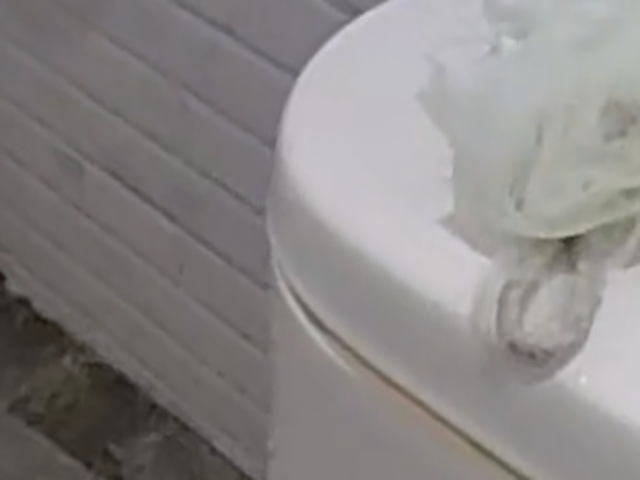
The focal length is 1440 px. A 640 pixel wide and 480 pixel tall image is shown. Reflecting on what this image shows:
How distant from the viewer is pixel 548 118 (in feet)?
1.32

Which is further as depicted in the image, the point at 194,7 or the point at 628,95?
the point at 194,7

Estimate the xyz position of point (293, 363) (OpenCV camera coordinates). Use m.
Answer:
(-0.010, 0.047, 0.556)

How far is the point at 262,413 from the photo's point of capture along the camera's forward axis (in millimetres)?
1244

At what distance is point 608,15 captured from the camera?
0.43 m

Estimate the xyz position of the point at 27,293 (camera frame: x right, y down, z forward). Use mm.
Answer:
(-293, 53, 1438)

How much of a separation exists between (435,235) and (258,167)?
23.93 inches

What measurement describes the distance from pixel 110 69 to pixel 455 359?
2.496 feet

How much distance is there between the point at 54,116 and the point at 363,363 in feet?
2.77

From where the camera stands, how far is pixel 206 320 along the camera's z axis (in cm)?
122.6

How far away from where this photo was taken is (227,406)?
128.9cm

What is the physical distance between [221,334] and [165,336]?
78 millimetres

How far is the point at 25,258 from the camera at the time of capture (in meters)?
1.41

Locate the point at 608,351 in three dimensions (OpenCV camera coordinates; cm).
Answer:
(7.7, 3.0, 39.3)

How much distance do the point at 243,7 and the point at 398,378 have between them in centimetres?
54.2

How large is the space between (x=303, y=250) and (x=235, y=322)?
2.507 ft

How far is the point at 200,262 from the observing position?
3.876 ft

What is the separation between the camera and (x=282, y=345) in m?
0.55

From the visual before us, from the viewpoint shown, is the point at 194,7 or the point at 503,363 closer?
the point at 503,363

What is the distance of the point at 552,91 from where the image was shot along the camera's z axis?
15.80 inches
